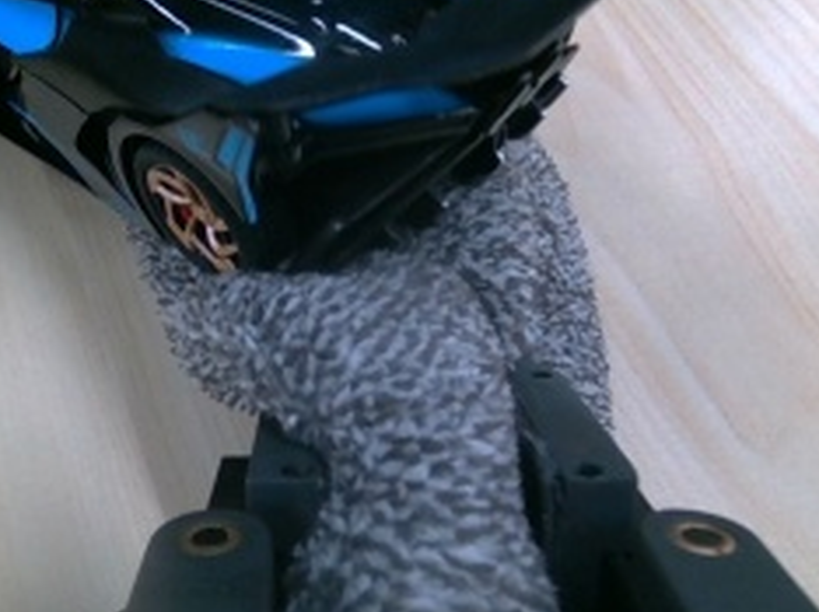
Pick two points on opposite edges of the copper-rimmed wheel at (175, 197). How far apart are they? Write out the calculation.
Actual size ≈ 1.7 cm
Edge pixels: (136, 158), (240, 262)
Size in pixels = √((240 - 136)² + (262 - 158)²) = 147 px
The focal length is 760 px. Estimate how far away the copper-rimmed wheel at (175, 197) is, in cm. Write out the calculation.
Depth = focal length · actual size / size in pixels = 760 · 1.7 / 147 = 8.8 cm
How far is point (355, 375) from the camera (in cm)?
8.4
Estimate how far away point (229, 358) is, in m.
0.094
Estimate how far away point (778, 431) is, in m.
0.137
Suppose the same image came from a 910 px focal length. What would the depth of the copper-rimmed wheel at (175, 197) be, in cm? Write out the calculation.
Depth = focal length · actual size / size in pixels = 910 · 1.7 / 147 = 10.5 cm
